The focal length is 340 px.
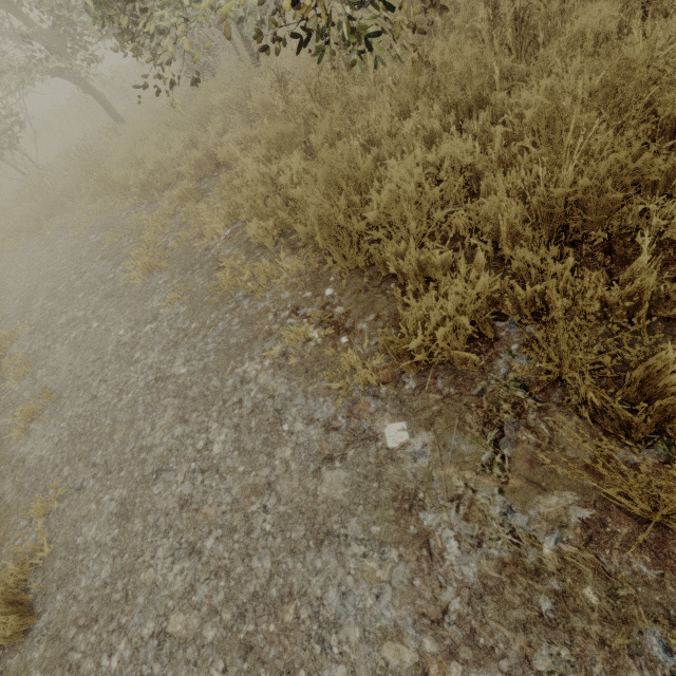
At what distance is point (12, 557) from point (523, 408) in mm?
3817

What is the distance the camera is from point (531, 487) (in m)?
1.55

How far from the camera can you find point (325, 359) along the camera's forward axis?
8.23 feet

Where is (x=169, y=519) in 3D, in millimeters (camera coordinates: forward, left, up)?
(2236, 1115, -1199)

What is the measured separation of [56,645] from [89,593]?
278 millimetres

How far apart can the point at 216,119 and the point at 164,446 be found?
7637 mm

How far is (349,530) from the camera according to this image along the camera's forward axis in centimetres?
176

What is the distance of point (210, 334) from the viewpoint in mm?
3289

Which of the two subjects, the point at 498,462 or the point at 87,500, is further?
the point at 87,500

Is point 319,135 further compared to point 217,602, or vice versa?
point 319,135

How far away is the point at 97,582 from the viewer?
217cm

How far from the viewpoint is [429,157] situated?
296 cm

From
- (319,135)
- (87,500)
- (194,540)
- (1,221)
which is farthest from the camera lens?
(1,221)

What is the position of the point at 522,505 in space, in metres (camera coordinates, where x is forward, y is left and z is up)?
(1.53, -0.83, -0.76)

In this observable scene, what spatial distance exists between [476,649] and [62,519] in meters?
2.99

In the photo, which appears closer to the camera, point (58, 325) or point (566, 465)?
point (566, 465)

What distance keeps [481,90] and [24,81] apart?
13136 mm

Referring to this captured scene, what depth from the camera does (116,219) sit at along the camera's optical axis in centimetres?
710

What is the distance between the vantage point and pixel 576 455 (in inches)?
61.3

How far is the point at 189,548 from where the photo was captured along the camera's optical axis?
2.05 metres

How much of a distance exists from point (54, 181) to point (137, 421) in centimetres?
1251

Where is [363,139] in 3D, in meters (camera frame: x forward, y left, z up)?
(3.86, -0.30, 2.26)

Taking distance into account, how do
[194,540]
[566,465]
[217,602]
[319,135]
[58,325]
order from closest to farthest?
[566,465] → [217,602] → [194,540] → [319,135] → [58,325]
